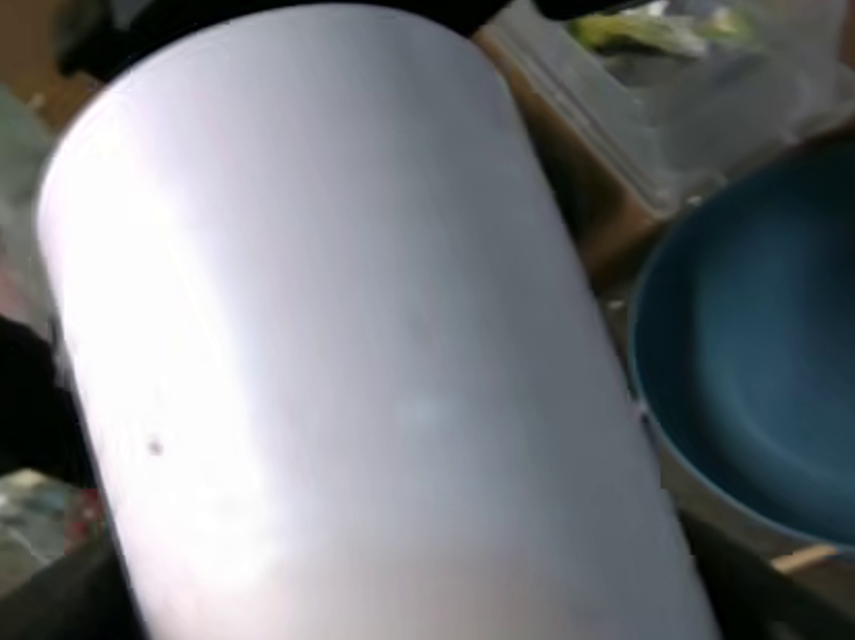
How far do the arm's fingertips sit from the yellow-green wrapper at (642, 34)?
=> Roughly 42.3 cm.
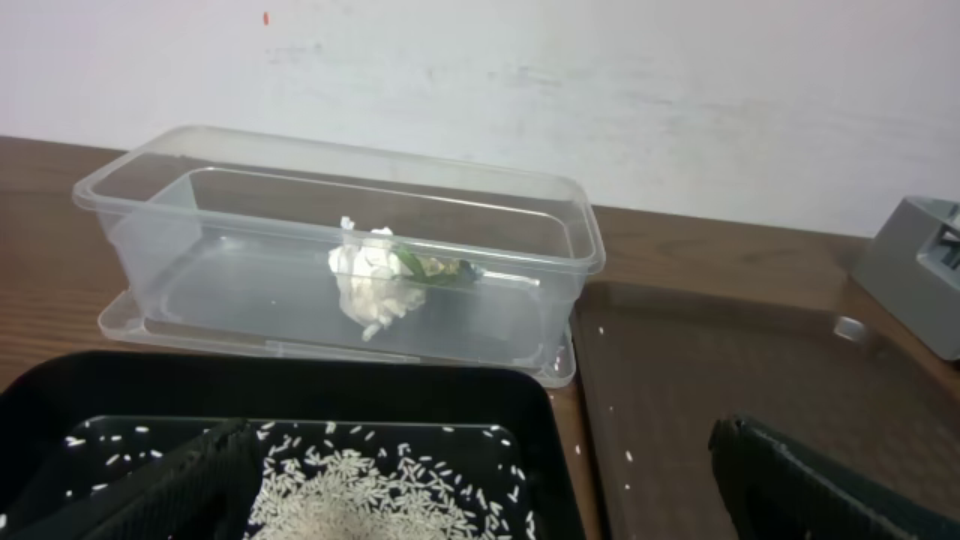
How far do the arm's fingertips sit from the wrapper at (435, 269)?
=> Roughly 20.9 cm.
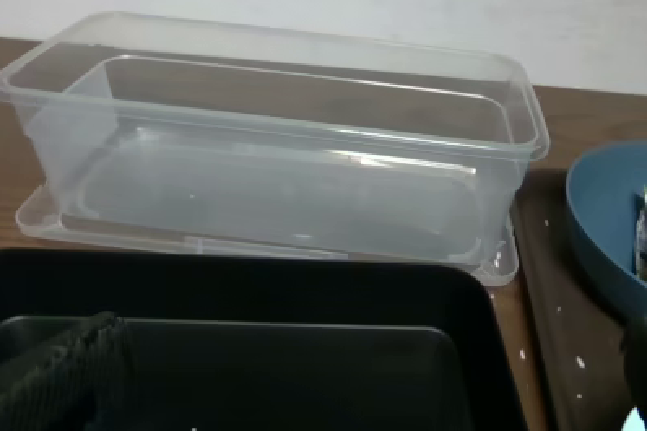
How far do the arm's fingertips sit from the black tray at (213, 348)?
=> Roughly 21.0 cm.
